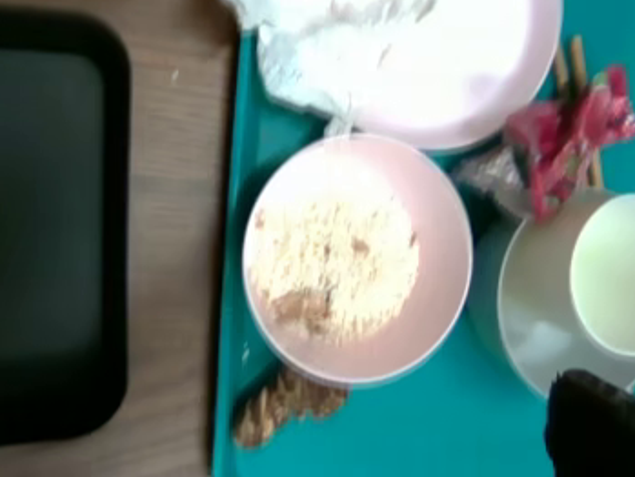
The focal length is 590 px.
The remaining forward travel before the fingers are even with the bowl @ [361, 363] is 6.1 inches.
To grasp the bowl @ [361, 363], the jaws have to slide right.
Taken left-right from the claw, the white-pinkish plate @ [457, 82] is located 4.5 inches to the right.
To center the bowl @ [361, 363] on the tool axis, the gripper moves 1.9 inches to the right and 5.5 inches down.
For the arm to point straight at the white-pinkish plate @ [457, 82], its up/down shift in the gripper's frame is 1.1 inches down.
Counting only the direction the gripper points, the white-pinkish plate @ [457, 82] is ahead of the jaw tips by 10.6 inches.
